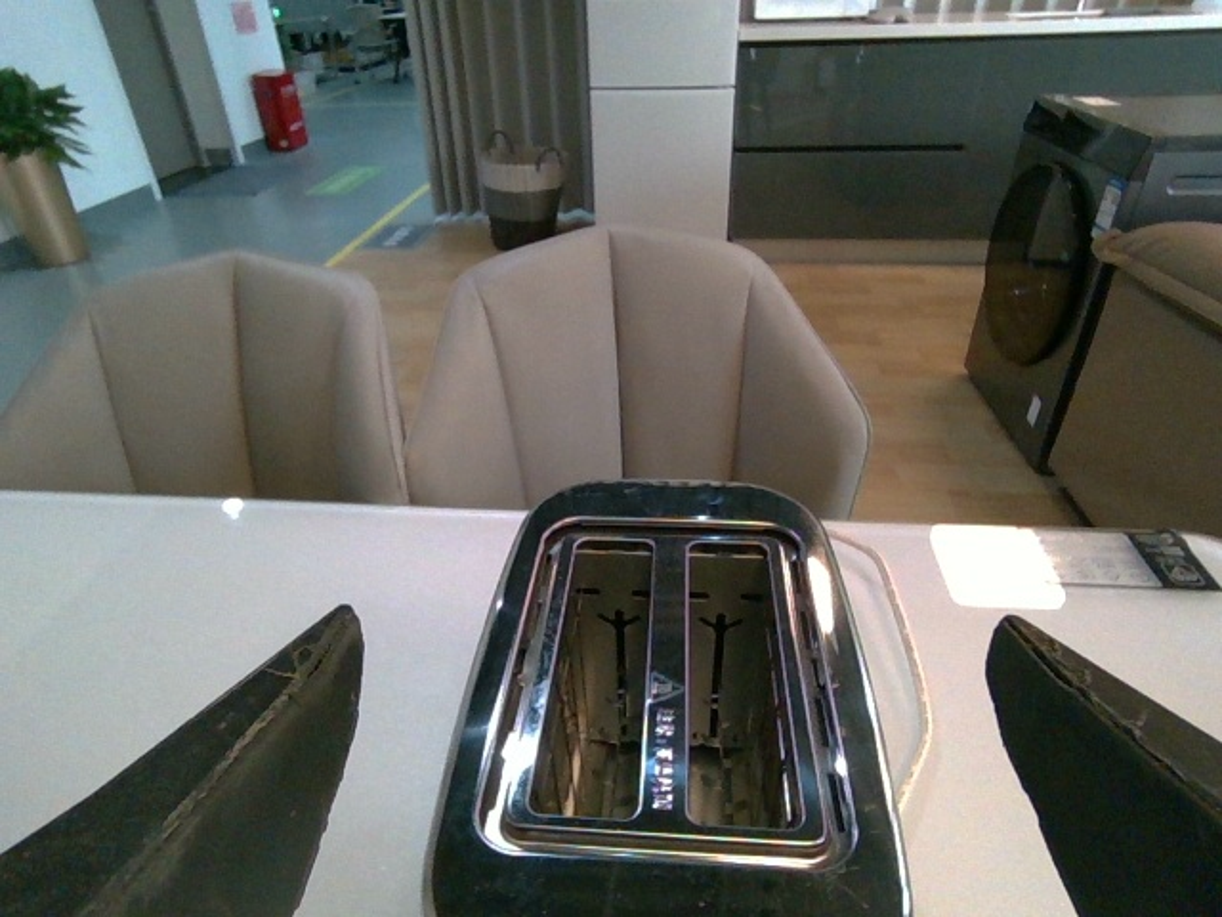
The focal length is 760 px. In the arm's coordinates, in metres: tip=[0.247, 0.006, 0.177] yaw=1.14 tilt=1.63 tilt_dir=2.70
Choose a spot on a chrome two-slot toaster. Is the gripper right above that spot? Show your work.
Chrome two-slot toaster: pixel (669, 749)
Spot straight below the gripper: below the picture
Offset right in the picture: about 0.009 m
Offset up in the picture: about 0.113 m
Picture right, in the arm's axes = (cos(yaw), sin(yaw)) = (cos(1.14), sin(1.14)) = (0.418, 0.909)
Picture up, in the arm's axes = (-sin(yaw), cos(yaw)) = (-0.909, 0.418)
Move = offset right * picture right + offset up * picture up = 0.009 * (0.418, 0.909) + 0.113 * (-0.909, 0.418) = (-0.099, 0.055) m
Goal = tip + move = (0.247, 0.006) + (-0.099, 0.055) = (0.148, 0.061) m
Distance to move = sqrt((-0.099)^2 + 0.055^2) = 0.113 m
Lined up (within 0.02 m)? 0.113 >= 0.02, so no
